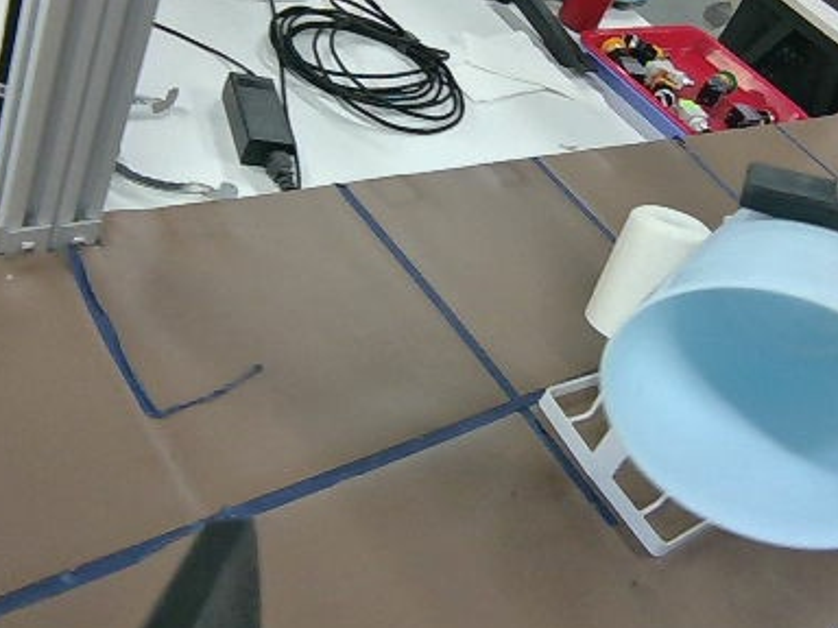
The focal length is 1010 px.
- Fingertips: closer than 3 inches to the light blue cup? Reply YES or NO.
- NO
